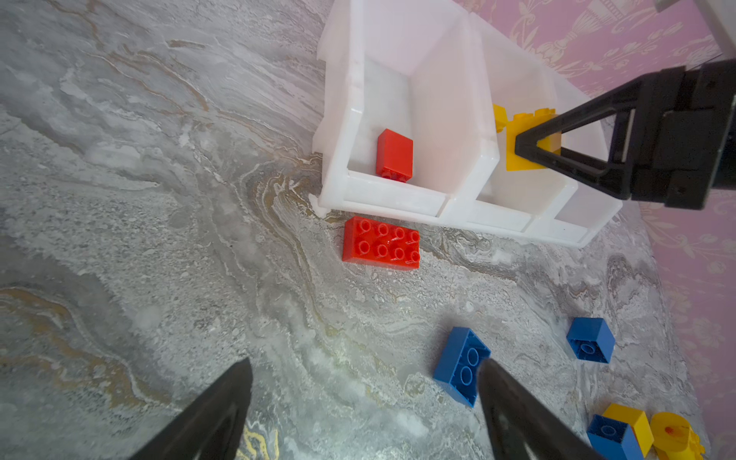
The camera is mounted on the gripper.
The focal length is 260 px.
1. A hand sweeping in sideways from the left side of the frame would come level with which one first, the red lego located at column 381, row 245 or the yellow brick located at column 619, row 413?
(A) the yellow brick (B) the red lego
(B) the red lego
2. Which way, left or right in the camera view, would the red lego located at column 381, row 245 need to slide to close the horizontal gap with the yellow brick located at column 619, row 413?
(A) left (B) right
(B) right
